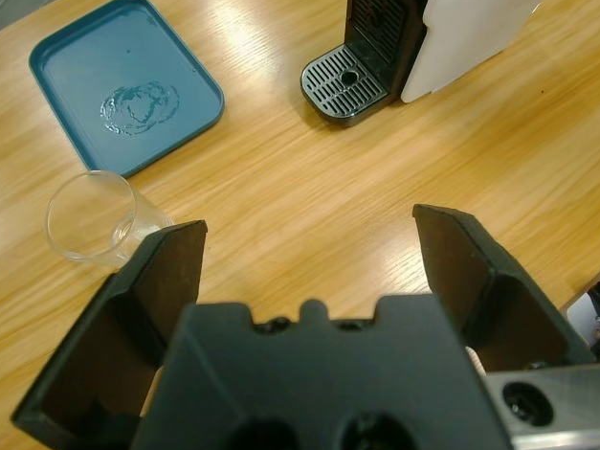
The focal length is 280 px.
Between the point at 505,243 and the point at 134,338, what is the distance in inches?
13.38

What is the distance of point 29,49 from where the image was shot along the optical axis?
0.378 m

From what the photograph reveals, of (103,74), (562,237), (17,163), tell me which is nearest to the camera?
(562,237)

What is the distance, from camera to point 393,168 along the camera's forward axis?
0.321 m

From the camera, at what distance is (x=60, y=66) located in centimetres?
36.6

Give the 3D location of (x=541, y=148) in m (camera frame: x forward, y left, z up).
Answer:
(0.326, -0.280, 0.088)

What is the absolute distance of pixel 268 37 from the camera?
377 mm

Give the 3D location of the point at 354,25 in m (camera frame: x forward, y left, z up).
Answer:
(0.305, -0.057, 0.206)

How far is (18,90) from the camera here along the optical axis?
14.09 inches

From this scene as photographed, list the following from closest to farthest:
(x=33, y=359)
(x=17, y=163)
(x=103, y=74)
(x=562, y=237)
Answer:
1. (x=33, y=359)
2. (x=562, y=237)
3. (x=17, y=163)
4. (x=103, y=74)

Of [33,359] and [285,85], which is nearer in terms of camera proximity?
[33,359]

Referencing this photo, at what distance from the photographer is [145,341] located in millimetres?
82

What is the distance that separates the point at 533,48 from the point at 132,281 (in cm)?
51.9

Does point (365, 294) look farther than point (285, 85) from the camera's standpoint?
No

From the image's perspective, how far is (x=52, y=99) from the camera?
13.63 inches

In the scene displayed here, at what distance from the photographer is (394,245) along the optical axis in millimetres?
295

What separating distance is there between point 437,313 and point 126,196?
0.341 m

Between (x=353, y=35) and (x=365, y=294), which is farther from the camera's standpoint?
(x=353, y=35)

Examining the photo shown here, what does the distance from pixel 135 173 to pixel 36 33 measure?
273 millimetres

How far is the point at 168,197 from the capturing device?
0.314m

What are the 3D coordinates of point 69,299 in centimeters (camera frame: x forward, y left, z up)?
(28.2, 23.1, -7.4)

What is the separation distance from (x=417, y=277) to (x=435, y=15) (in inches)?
8.90

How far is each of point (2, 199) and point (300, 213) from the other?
0.332m
